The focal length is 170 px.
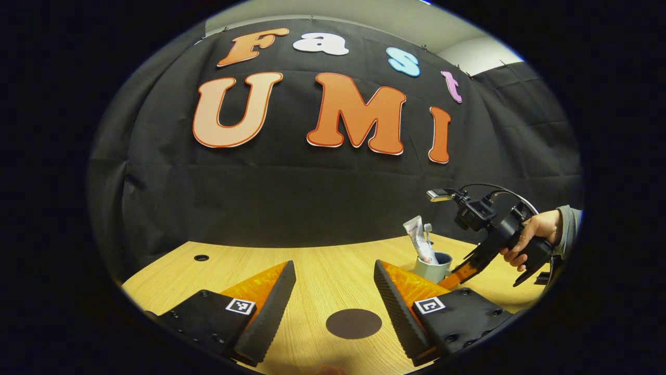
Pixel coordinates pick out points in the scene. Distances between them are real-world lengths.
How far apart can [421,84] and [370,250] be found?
883mm

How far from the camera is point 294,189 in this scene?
0.514 metres

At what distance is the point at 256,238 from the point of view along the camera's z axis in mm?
511

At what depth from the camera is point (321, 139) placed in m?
0.500

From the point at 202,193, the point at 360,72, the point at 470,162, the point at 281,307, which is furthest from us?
the point at 470,162

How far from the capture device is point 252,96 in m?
0.396

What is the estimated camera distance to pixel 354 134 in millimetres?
528

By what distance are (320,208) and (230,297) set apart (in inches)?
19.47

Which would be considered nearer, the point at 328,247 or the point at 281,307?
the point at 281,307

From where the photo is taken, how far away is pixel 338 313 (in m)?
0.232

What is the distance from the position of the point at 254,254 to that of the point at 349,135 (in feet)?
1.789

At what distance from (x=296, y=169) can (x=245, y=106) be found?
11.39 inches

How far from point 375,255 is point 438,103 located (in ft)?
2.844

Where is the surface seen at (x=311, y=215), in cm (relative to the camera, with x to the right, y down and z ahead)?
(-7.3, 9.3, 55.3)

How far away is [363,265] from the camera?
448 millimetres

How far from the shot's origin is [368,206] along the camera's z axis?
613 millimetres

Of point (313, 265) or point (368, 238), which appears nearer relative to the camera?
point (313, 265)

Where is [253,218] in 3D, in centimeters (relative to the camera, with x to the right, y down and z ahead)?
(-25.9, 10.0, 49.4)

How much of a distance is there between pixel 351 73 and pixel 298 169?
45.3 centimetres

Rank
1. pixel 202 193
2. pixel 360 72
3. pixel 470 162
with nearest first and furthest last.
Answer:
pixel 202 193 < pixel 360 72 < pixel 470 162

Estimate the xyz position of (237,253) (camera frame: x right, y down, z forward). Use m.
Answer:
(-0.315, 0.230, 0.446)

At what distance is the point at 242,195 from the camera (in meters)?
0.467
